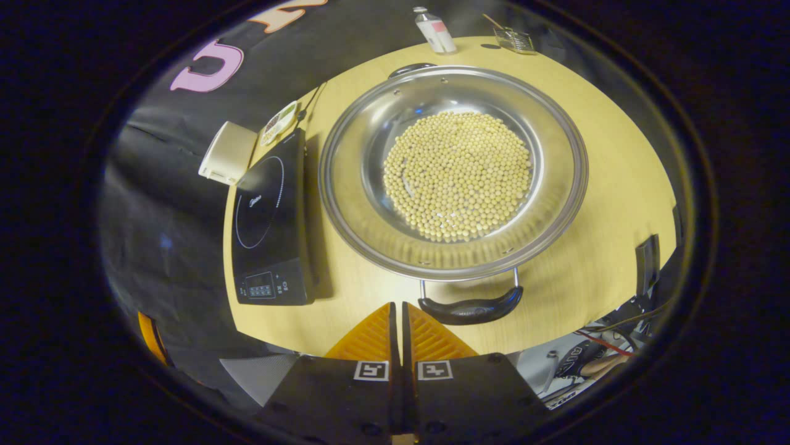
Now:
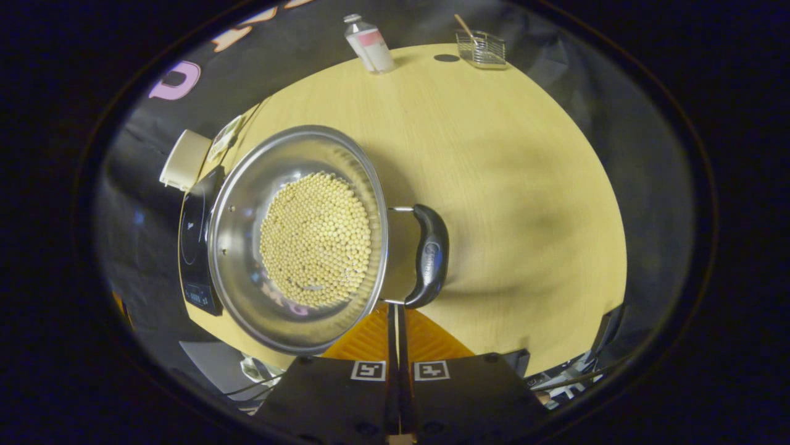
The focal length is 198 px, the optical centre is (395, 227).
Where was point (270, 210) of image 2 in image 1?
[403, 145]
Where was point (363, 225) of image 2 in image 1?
[520, 141]
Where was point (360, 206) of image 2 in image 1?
[510, 128]
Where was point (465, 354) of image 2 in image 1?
on the gripper
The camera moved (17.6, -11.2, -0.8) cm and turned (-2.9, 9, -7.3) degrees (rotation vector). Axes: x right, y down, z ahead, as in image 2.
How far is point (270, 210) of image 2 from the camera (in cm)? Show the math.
In image 1: (403, 145)
Lens distortion: too large to triangulate
Depth by eye ~ 25.5 cm
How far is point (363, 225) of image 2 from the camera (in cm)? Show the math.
In image 1: (520, 141)
Lens distortion: too large to triangulate
Depth by eye ~ 21.8 cm
